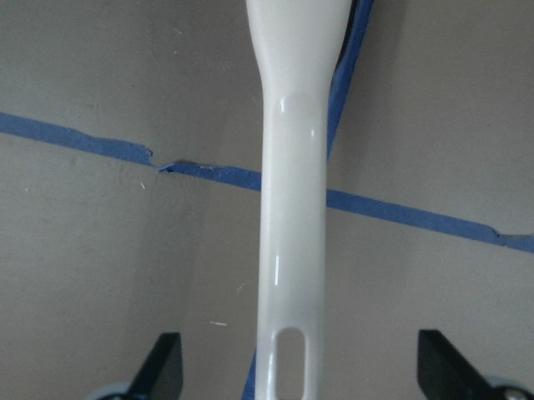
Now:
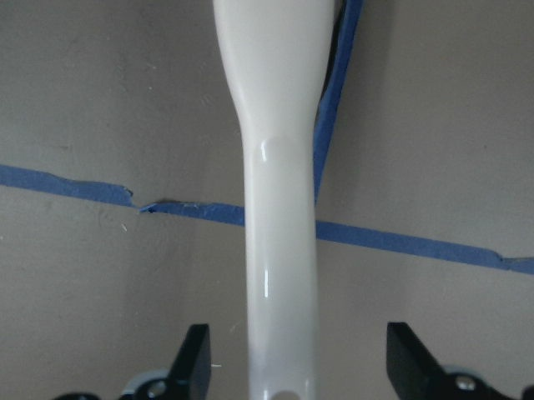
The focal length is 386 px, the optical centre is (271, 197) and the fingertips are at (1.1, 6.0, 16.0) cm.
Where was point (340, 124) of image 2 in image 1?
[353, 96]
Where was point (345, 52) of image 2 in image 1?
[360, 26]
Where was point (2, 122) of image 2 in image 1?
[35, 77]
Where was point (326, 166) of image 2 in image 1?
[337, 136]
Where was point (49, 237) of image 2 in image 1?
[72, 191]
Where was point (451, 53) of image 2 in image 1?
[461, 33]
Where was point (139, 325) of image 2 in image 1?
[151, 281]
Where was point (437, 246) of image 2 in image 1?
[437, 219]
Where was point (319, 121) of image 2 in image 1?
[332, 91]
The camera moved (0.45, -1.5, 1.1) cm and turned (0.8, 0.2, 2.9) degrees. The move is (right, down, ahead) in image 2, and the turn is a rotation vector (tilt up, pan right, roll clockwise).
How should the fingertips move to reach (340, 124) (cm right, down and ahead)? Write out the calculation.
Same point in image 1: (353, 96)
Lens distortion: small
Without the rotation = (353, 96) rotated by (-0.8, -0.2, -2.9) degrees = (346, 98)
Disparity in y = 98 - 124 = -26 px
Pixels from centre = 98 - 197 = -99 px
Depth = (focal length × move down - pixels from centre × move ahead) / disparity = (386 × (-1.5) - (-99) × 1.1) / (-26) = (-579 - (-108.9)) / (-26) = -470.1 / (-26) = 18.1 cm
Right of the camera = (x - centre x) × depth / focal length = (340 - 271) × 18.1 / 386 = 3.2 cm
Down from the camera = (y - centre y) × depth / focal length = (124 - 197) × 18.1 / 386 = -3.4 cm
Offset = (right, down, depth) - fingertips = (3.2, -3.4, 18.1) - (1.1, 6.0, 16.0) = (2.1, -9.4, 2.1) cm
If I closed now, would that point be between the fingertips? no
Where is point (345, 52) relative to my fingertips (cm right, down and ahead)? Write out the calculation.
Same point in image 1: (360, 26)
Lens distortion: small
Without the rotation = (360, 26) rotated by (-0.8, -0.2, -2.9) degrees = (349, 28)
Disparity in y = 28 - 52 = -24 px
Pixels from centre = 28 - 197 = -169 px
Depth = (focal length × move down - pixels from centre × move ahead) / disparity = (386 × (-1.5) - (-169) × 1.1) / (-24) = (-579 - (-185.9)) / (-24) = -393.1 / (-24) = 16.4 cm
Right of the camera = (x - centre x) × depth / focal length = (345 - 271) × 16.4 / 386 = 3.1 cm
Down from the camera = (y - centre y) × depth / focal length = (52 - 197) × 16.4 / 386 = -6.2 cm
Offset = (right, down, depth) - fingertips = (3.1, -6.2, 16.4) - (1.1, 6.0, 16.0) = (2.0, -12.2, 0.4) cm
If I closed now, would that point be between the fingertips? no
